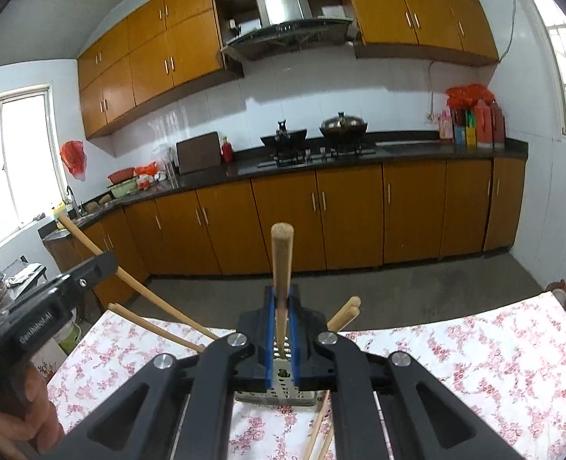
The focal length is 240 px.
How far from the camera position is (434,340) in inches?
13.01

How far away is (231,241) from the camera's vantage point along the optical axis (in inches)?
62.04

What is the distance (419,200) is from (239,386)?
1453 millimetres

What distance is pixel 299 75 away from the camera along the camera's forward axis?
1538 millimetres

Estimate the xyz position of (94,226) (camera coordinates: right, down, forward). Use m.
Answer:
(-1.357, -0.031, 1.326)

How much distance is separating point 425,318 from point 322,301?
620 millimetres

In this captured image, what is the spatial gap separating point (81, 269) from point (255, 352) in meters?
0.152

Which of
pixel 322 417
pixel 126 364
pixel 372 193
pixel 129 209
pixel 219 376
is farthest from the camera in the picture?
pixel 129 209

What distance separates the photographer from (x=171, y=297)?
65.20 inches

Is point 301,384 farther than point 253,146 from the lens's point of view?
No

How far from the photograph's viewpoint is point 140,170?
76.27 inches

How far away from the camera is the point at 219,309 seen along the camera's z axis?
4.785 feet

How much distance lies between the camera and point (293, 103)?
164.2 cm

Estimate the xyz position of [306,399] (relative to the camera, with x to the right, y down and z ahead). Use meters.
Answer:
(0.034, 0.239, 0.275)

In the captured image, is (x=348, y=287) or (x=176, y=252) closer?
(x=348, y=287)

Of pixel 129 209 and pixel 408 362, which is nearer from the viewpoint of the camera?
pixel 408 362

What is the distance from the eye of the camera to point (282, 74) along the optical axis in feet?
5.105

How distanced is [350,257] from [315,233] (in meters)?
0.288

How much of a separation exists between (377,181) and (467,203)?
64.5cm

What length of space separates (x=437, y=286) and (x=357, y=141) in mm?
1061

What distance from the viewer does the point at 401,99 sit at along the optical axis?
1467 mm

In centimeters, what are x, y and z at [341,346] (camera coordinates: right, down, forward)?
(2.0, 4.0, 7.3)

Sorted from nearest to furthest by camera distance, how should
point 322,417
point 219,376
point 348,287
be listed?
point 219,376
point 322,417
point 348,287
